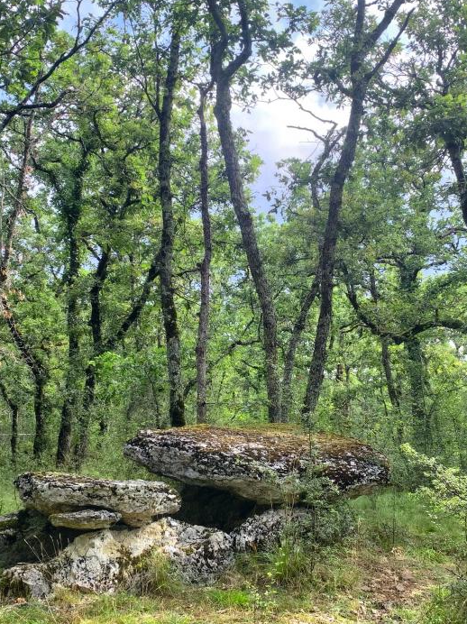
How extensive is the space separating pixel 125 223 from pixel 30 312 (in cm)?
576

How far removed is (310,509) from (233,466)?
1.30m

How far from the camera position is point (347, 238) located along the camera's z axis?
45.4 feet

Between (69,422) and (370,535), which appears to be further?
(69,422)

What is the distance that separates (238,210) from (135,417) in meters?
9.12

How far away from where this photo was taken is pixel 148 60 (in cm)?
1413

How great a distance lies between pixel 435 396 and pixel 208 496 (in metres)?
9.25

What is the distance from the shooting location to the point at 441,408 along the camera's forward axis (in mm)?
14425

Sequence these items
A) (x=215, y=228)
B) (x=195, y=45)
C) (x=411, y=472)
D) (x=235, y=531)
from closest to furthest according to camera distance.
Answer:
(x=235, y=531)
(x=411, y=472)
(x=195, y=45)
(x=215, y=228)

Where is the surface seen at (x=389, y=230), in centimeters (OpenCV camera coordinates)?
(468, -245, 1389)

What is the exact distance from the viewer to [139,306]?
17.1 metres

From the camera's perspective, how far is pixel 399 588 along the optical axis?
590cm

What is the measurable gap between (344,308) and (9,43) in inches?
756

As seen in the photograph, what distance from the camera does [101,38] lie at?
14688mm

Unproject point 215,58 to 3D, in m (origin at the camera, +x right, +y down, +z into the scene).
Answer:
(-0.45, -6.47, 11.93)

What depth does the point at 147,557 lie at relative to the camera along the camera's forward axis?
608 centimetres

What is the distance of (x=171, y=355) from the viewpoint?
1181cm

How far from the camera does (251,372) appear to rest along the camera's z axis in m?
23.4

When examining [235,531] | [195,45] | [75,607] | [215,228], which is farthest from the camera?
[215,228]

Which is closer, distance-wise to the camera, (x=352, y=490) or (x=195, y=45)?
(x=352, y=490)

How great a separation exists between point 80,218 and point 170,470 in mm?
12428

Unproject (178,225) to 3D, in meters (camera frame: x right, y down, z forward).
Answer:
(-1.97, -3.07, 16.63)
